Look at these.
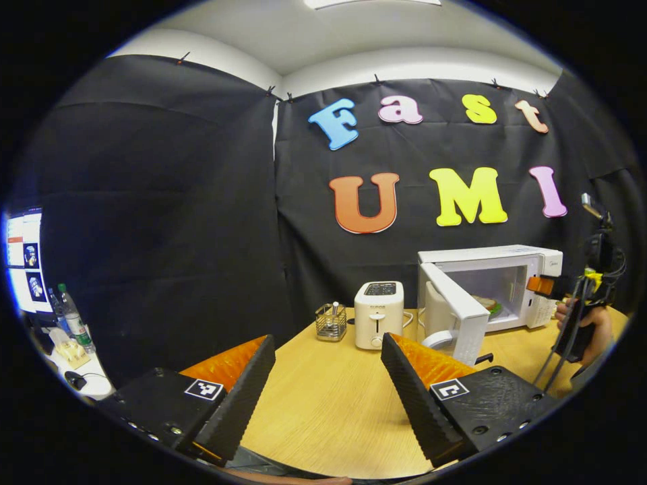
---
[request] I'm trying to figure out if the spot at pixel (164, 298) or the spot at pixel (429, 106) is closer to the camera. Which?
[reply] Going with the spot at pixel (164, 298).
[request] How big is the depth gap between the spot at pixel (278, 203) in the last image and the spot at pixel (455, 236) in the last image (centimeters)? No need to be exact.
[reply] That's about 23 centimeters.
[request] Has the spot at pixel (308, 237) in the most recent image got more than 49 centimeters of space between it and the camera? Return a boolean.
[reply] True
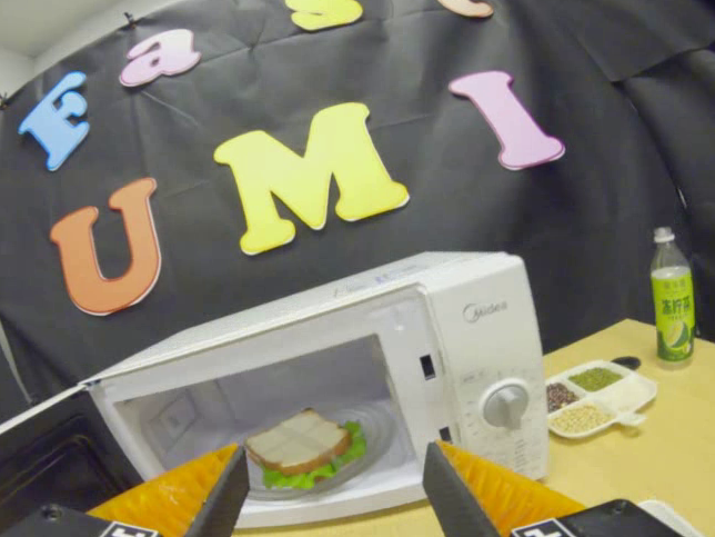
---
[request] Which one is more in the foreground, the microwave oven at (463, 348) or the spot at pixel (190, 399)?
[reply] the microwave oven at (463, 348)
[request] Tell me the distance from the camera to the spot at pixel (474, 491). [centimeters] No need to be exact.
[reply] I'd say 9 centimeters.
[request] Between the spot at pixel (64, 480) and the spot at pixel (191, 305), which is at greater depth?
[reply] My answer is the spot at pixel (191, 305).
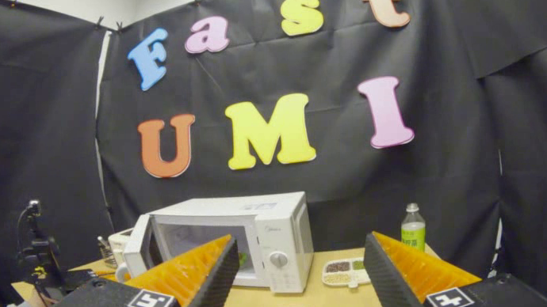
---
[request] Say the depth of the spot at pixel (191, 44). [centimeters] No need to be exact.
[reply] Roughly 106 centimeters from the viewpoint.
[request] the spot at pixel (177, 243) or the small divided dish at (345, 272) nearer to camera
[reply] The small divided dish at (345, 272), by the look of it.
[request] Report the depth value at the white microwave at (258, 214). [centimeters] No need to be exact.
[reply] Approximately 58 centimeters.
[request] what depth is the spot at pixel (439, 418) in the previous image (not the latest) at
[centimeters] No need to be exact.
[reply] Around 28 centimeters.
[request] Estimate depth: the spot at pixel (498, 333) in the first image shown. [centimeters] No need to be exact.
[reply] Depth: 36 centimeters.
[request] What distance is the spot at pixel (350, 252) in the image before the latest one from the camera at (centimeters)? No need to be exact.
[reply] I'd say 66 centimeters.
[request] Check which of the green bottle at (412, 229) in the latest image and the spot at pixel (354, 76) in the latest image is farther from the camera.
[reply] The spot at pixel (354, 76) in the latest image, I'd say.
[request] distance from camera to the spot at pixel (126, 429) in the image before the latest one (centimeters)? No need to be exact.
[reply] Depth: 27 centimeters.
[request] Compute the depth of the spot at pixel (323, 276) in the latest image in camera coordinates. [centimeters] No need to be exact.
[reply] Looks like 60 centimeters.
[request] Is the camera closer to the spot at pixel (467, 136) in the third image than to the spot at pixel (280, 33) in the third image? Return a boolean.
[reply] True
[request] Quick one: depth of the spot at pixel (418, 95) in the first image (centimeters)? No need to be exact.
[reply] Roughly 78 centimeters from the viewpoint.
